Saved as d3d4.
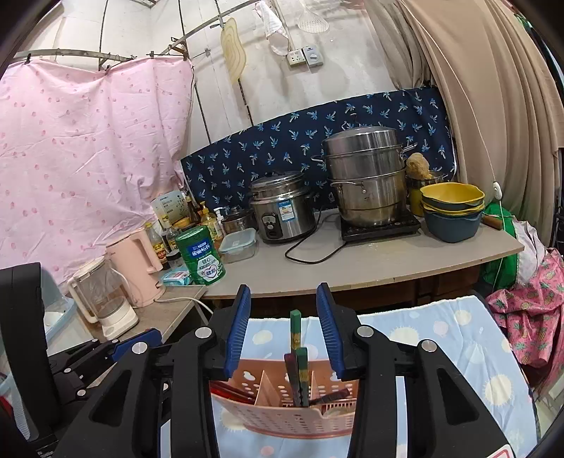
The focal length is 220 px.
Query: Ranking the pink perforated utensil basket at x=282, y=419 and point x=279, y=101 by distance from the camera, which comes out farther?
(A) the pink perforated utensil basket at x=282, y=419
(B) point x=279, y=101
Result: (B) point x=279, y=101
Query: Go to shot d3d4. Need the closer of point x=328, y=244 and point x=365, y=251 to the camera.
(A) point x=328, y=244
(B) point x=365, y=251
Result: (B) point x=365, y=251
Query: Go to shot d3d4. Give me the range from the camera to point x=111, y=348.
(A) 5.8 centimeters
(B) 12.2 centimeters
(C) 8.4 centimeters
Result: (B) 12.2 centimeters
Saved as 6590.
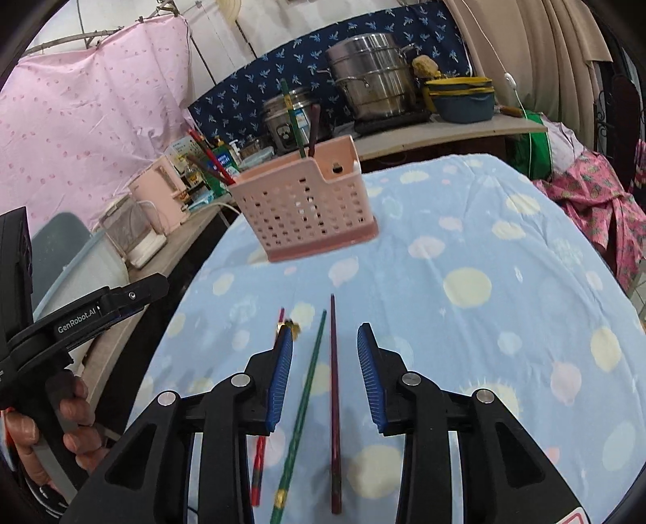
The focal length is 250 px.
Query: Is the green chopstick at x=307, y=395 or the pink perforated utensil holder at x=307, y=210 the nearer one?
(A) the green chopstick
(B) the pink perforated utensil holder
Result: (A) the green chopstick
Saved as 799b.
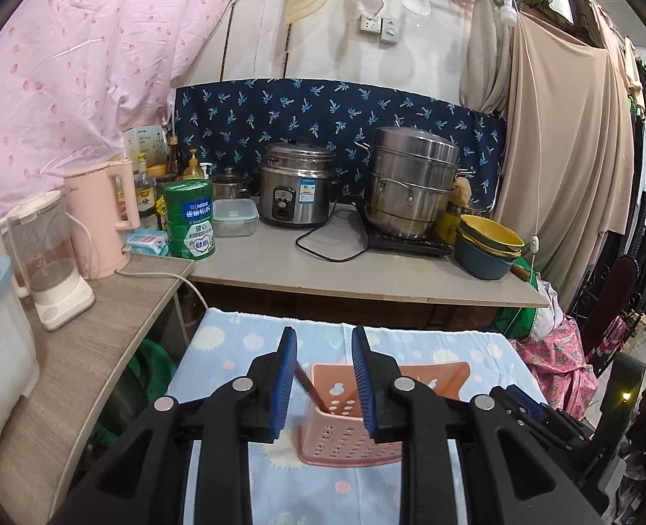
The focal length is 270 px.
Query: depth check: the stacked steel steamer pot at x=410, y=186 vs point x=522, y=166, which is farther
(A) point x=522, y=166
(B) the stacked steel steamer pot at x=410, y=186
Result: (A) point x=522, y=166
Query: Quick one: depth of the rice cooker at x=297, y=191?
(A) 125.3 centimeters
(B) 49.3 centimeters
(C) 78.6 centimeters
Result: (C) 78.6 centimeters
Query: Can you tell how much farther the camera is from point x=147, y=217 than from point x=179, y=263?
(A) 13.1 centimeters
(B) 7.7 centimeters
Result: (A) 13.1 centimeters
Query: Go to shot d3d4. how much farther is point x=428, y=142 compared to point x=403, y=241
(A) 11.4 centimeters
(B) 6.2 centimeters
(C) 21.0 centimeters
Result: (A) 11.4 centimeters
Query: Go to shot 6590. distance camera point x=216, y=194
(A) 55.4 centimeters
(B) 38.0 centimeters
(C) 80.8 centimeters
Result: (C) 80.8 centimeters
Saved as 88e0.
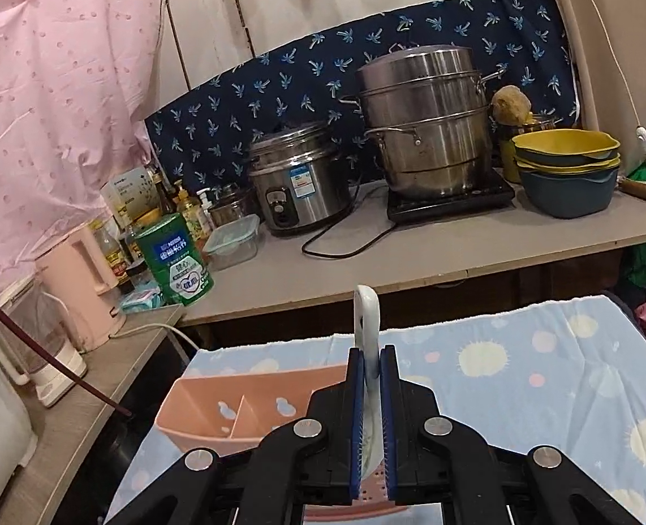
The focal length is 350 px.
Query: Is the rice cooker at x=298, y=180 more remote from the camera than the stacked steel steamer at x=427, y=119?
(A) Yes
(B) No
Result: (A) Yes
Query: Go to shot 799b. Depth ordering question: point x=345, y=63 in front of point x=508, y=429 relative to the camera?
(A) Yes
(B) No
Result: (B) No
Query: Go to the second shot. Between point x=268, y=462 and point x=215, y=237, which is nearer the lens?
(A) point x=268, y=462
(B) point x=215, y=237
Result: (A) point x=268, y=462
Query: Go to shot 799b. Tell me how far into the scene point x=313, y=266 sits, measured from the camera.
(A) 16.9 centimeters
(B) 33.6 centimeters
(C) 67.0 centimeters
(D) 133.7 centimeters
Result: (C) 67.0 centimeters
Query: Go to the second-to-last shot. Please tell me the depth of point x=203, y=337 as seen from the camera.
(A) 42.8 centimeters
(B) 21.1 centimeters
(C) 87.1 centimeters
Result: (A) 42.8 centimeters
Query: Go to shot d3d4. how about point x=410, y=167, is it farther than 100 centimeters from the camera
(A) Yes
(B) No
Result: (B) No
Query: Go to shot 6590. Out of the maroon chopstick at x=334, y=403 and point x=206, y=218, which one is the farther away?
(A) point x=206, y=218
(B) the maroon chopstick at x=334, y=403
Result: (A) point x=206, y=218
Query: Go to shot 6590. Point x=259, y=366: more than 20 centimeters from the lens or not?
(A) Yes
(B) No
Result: (B) No
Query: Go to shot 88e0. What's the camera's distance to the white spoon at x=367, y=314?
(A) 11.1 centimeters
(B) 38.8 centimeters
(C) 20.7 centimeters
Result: (A) 11.1 centimeters
